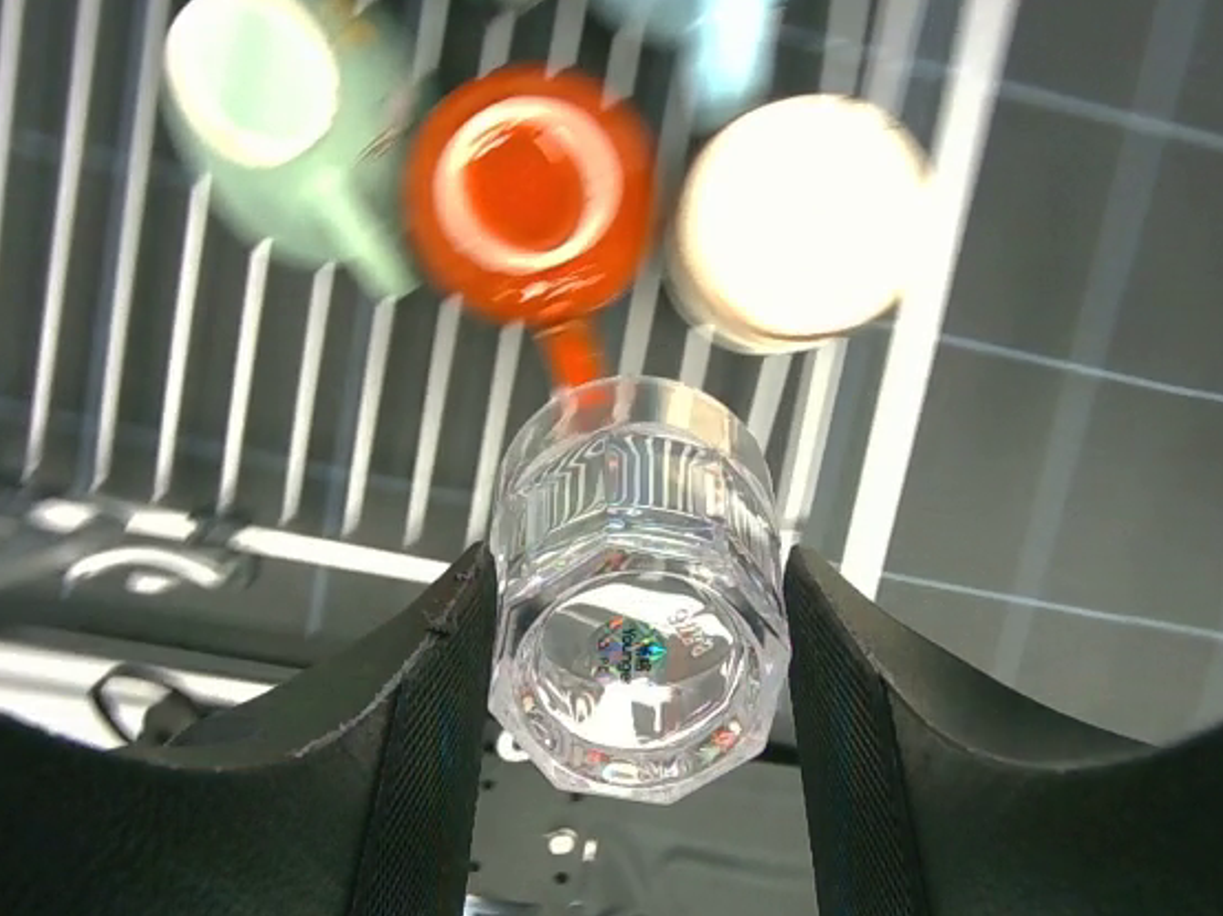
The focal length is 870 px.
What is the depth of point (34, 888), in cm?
4.2
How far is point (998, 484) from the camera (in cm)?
38.9
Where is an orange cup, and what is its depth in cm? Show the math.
Pixel: (528, 177)
Endpoints: (488, 316), (571, 74)
Size in pixels = √((571 - 488)² + (316 - 74)²) = 256 px
Real size ≈ 7.8 cm
Depth = focal length · real size / size in pixels = 870 · 7.8 / 256 = 26.5 cm
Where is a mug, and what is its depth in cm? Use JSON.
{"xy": [288, 84], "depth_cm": 25.1}
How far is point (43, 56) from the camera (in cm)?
33.9
